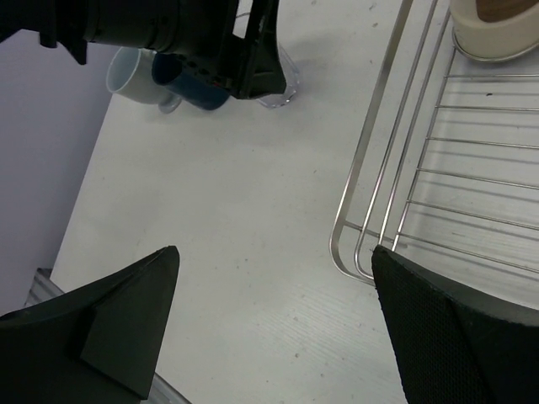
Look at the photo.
If the navy mug started tipping sideways toward the cup, which side of the navy mug, left or right as the camera sees it, would need a brace? Left
If the frame were rotated by one half-turn, where would the navy mug sit relative to the cup, left or right? Left
